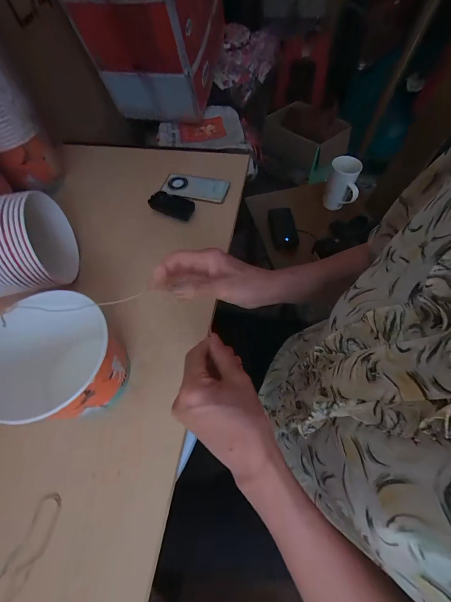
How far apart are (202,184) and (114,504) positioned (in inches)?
26.00

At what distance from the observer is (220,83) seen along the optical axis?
46.42 inches

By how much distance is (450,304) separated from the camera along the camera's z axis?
0.601ft

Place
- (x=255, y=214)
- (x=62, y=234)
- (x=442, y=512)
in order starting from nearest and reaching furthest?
(x=442, y=512) < (x=62, y=234) < (x=255, y=214)

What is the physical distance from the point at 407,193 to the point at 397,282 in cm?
12.9

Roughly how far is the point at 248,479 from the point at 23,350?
1.037 ft

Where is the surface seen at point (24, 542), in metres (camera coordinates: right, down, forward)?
(-0.254, 0.305, 0.338)

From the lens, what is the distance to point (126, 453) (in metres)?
0.386

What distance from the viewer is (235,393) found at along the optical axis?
239 mm

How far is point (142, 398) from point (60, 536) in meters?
0.184

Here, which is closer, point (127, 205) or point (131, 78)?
point (127, 205)

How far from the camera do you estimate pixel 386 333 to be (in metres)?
0.216

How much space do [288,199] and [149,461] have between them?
84.7 cm

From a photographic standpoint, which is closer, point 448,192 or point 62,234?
point 448,192

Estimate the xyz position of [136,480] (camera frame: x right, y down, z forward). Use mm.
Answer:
(-125, 252, 375)

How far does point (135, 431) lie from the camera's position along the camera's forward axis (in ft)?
1.306

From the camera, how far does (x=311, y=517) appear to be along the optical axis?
8.17 inches

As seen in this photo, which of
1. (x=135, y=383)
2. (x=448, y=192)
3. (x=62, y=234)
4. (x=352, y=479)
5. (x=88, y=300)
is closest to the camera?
(x=352, y=479)

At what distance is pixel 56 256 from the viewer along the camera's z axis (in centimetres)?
53.3

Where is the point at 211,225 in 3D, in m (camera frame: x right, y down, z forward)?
(-0.043, -0.237, 0.827)

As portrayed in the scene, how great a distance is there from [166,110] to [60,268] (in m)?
0.887

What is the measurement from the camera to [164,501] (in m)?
0.365

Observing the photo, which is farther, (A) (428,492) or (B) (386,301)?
(B) (386,301)
